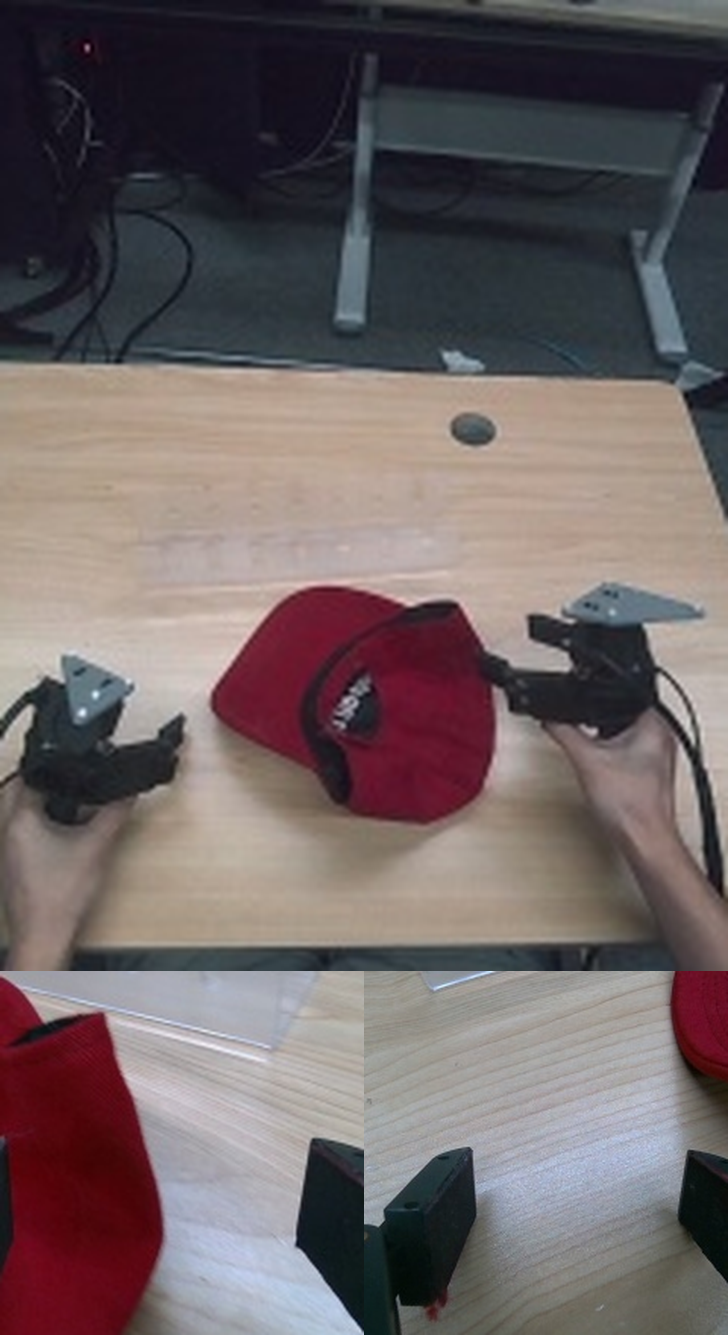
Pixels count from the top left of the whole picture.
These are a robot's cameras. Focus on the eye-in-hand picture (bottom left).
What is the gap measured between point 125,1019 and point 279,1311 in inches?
6.02

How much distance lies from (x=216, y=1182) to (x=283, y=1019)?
81 millimetres

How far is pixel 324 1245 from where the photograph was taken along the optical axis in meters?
0.10

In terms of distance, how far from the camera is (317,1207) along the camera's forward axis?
0.10 meters

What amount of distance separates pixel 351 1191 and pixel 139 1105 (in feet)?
0.42

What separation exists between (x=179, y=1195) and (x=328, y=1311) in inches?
2.41

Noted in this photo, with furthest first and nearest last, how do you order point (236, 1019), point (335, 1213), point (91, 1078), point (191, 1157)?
point (236, 1019) > point (191, 1157) > point (91, 1078) > point (335, 1213)

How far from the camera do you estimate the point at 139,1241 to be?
0.522 feet

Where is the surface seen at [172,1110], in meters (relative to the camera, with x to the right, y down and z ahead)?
(-0.004, -0.018, 0.206)

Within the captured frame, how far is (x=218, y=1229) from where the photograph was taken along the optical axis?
173mm

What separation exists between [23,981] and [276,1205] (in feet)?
0.59

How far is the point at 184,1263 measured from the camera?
166 millimetres

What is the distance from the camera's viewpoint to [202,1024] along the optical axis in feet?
0.74

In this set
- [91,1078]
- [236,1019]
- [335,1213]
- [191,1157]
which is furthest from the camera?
[236,1019]

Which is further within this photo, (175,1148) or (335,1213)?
(175,1148)

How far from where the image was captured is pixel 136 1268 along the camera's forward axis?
0.516 feet

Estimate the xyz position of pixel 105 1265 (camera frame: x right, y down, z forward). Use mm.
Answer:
(-25, 37, 159)

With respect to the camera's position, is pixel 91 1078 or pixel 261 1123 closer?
pixel 91 1078

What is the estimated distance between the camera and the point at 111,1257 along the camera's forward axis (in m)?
0.16

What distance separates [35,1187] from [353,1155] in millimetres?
104

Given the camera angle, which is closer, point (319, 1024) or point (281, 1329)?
point (281, 1329)

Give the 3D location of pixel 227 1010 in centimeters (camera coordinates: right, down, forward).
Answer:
(1.8, -6.1, 21.3)

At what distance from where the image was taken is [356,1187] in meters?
0.09
